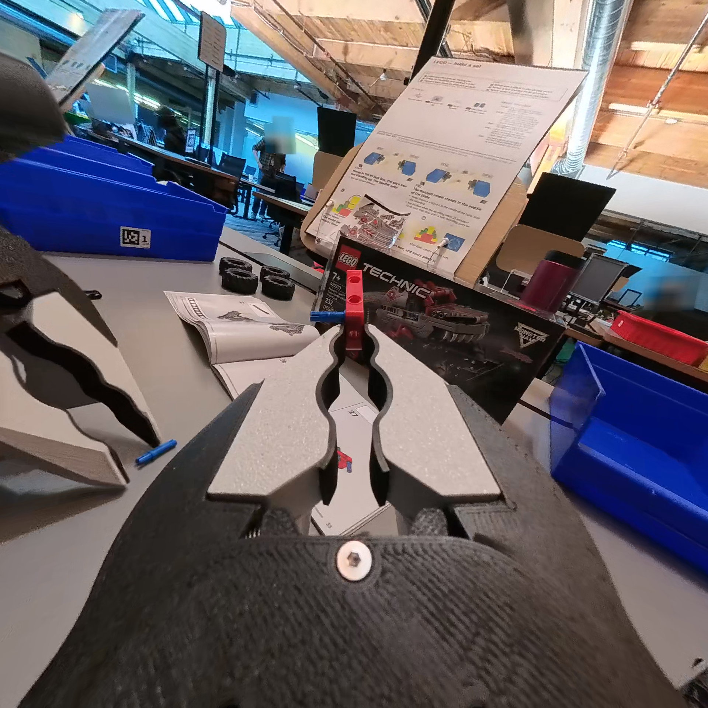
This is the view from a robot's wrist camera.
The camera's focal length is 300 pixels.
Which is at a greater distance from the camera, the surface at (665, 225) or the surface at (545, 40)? the surface at (665, 225)
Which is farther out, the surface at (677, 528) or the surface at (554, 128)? the surface at (554, 128)
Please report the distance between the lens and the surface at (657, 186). approximately 4.93m
